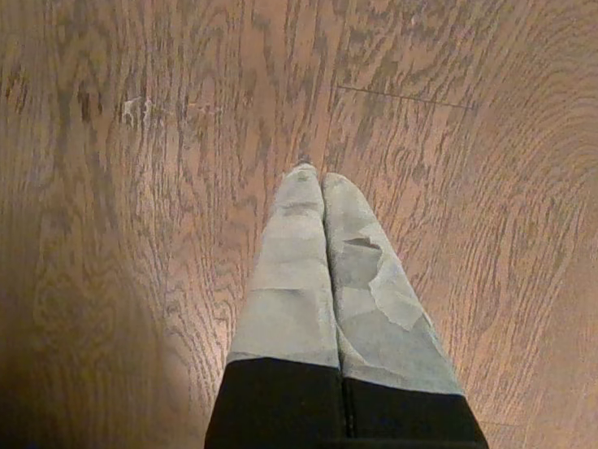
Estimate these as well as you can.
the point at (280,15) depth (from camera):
46.0 cm
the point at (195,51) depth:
46.3 cm
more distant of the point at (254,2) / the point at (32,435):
the point at (32,435)
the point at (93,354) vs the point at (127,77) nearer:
the point at (127,77)
